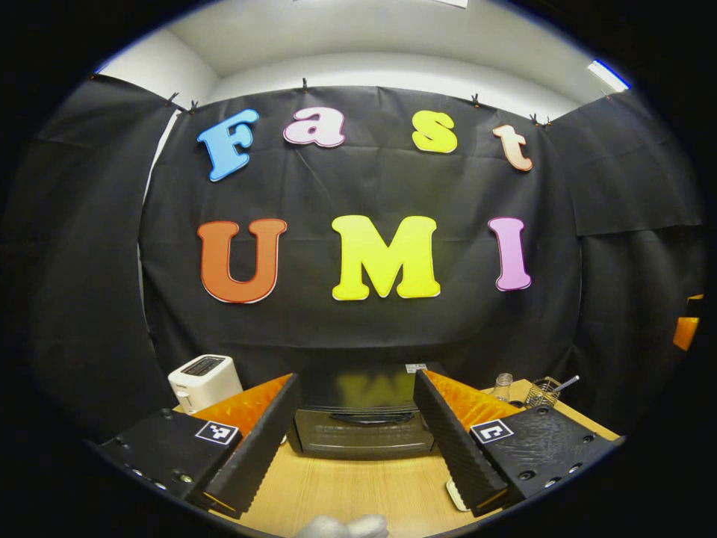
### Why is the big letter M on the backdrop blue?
The letter M is actually yellow, not blue.

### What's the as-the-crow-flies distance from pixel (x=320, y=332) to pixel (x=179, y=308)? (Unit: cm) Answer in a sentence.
Measured point to point, pixel (x=320, y=332) and pixel (x=179, y=308) are 48.9 cm apart.

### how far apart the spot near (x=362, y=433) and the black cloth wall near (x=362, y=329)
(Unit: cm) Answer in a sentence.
Going straight from the spot near (x=362, y=433) to the black cloth wall near (x=362, y=329) covers 37.5 cm.

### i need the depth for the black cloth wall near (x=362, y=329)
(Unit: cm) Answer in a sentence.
Looking through the camera, the black cloth wall near (x=362, y=329) is about 69.8 cm away.

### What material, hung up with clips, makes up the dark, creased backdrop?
Cloth

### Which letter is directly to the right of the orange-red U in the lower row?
M

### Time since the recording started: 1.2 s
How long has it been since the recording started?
1.2 seconds

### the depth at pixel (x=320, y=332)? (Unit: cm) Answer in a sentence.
The range from the camera to pixel (x=320, y=332) is 68.8 cm.

